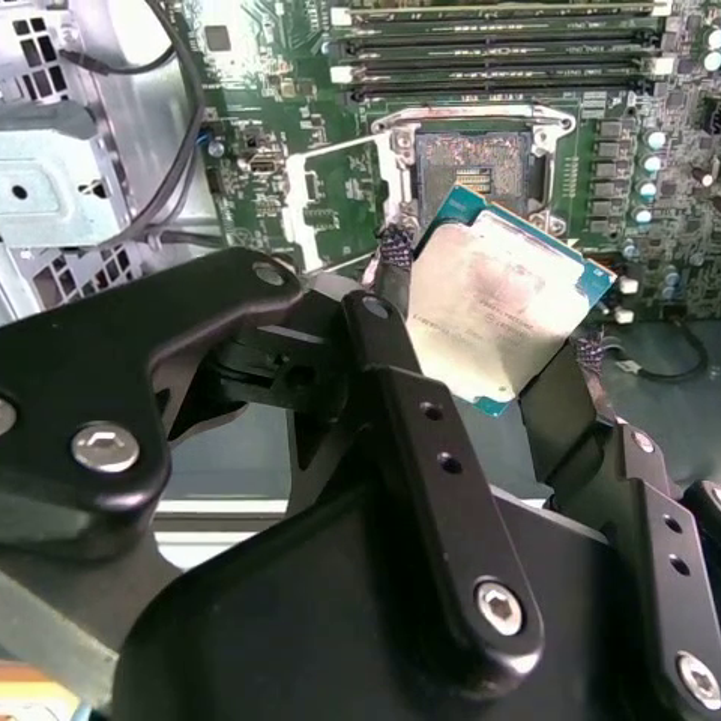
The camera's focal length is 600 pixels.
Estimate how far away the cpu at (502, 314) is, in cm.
14.6
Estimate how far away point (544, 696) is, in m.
0.06
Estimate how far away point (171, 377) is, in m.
0.08
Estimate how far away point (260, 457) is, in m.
0.27
